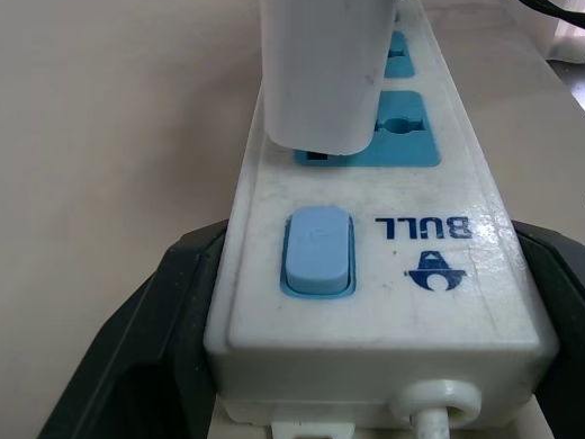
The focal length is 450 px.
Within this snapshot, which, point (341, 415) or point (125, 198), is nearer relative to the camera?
point (341, 415)

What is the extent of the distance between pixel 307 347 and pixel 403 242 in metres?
0.027

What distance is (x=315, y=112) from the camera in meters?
0.084

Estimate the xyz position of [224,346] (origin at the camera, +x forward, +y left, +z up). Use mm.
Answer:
(71, 11, -20)

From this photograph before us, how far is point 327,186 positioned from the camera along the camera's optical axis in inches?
3.61

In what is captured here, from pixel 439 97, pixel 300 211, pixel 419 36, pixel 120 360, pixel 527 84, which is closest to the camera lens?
pixel 120 360

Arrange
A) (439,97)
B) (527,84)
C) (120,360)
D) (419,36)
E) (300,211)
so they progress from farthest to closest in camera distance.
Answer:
(527,84)
(419,36)
(439,97)
(300,211)
(120,360)

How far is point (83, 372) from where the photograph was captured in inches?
2.52

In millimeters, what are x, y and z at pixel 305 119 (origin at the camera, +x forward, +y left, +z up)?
(86, -3, 19)

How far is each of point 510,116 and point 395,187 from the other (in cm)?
10.2

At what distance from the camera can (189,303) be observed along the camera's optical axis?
72 mm

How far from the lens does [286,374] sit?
74mm

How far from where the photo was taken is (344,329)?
7.1 cm

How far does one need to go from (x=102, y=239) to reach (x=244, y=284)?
6.4cm

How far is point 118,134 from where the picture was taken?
0.158 m

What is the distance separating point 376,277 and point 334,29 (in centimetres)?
4.2

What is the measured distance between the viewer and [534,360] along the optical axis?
6.8 cm

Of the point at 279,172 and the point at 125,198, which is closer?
the point at 279,172

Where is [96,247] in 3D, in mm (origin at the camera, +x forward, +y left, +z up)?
(122, 52, -7)

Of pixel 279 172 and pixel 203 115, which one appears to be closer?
pixel 279 172

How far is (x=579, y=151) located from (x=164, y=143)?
5.68 inches

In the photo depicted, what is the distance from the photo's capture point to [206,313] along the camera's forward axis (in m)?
0.076

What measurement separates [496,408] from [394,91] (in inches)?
3.10
